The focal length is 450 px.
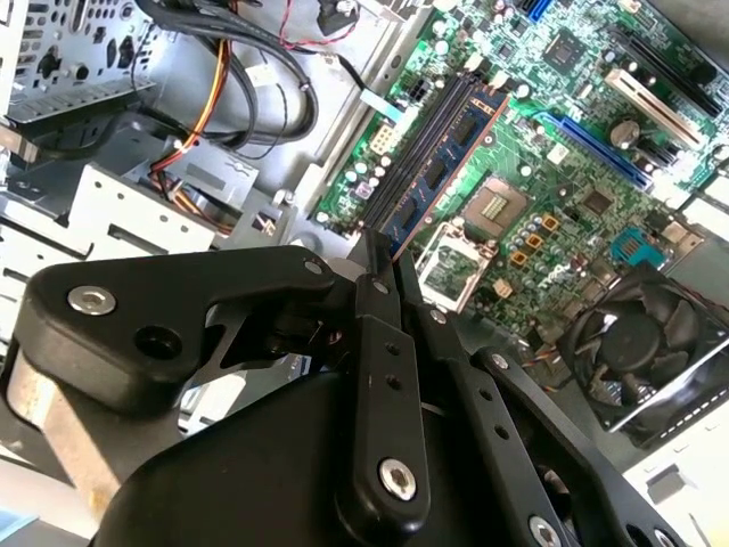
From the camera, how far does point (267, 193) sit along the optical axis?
0.366m

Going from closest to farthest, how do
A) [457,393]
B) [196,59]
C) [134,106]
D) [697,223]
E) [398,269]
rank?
[457,393] < [398,269] < [134,106] < [196,59] < [697,223]

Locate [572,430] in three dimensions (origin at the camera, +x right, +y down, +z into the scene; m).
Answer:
(0.047, 0.035, 0.100)

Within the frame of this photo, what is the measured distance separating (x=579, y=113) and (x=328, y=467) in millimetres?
334

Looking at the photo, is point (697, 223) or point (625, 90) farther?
point (697, 223)

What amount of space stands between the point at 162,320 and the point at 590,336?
334mm

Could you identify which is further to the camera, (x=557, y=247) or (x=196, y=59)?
(x=557, y=247)

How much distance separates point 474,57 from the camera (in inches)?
11.37

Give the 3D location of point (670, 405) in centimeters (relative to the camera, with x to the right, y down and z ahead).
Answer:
(18.6, 8.0, 27.1)

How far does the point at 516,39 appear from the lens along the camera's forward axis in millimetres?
298

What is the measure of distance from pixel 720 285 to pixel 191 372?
13.73 inches

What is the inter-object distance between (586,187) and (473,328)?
0.148 metres

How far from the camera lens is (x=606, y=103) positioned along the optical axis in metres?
0.318

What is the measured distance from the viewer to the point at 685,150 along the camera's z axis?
1.093 ft

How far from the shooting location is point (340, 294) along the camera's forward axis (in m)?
0.116

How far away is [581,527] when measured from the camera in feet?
0.267

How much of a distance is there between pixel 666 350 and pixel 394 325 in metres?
0.251

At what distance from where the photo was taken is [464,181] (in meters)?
0.347

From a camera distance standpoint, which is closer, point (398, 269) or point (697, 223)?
point (398, 269)

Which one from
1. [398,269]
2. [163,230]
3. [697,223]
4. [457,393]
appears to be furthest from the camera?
[697,223]

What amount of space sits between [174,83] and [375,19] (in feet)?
0.491

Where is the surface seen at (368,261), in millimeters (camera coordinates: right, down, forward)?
(2, -3, 139)

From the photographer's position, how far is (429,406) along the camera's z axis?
0.093 metres
